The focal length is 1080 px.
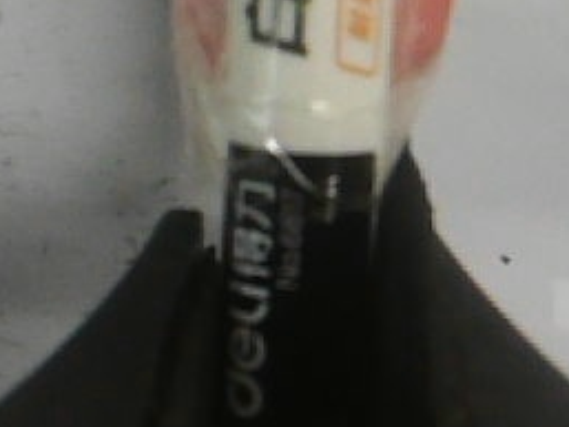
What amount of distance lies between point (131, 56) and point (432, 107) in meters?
0.042

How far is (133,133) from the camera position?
152mm

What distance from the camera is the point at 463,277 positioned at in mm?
105

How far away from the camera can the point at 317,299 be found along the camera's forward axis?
0.105 m

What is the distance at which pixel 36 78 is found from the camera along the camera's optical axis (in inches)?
5.81

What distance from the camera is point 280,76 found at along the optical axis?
0.327 feet

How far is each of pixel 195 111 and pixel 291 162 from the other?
13 millimetres

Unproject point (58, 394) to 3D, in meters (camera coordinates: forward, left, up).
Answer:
(0.084, 0.017, -0.013)

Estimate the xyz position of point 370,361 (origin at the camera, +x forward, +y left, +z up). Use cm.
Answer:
(10.9, -0.8, -1.4)

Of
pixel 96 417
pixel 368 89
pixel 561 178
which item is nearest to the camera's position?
pixel 96 417

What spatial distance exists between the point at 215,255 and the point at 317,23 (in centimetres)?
2.6

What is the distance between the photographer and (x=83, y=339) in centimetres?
9.5

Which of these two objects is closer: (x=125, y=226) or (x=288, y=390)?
(x=288, y=390)

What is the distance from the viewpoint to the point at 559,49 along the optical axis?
14.4 cm

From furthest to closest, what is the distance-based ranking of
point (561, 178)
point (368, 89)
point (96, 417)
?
point (561, 178) → point (368, 89) → point (96, 417)

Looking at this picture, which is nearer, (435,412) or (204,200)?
(435,412)

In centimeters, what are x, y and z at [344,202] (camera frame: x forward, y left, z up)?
(10.4, -0.6, 0.1)

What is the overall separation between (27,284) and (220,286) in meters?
0.067

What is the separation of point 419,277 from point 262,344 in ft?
0.054

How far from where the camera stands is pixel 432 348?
90mm

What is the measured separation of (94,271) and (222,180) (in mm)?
66

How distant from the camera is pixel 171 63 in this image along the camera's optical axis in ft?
0.478

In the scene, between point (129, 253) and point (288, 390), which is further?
point (129, 253)
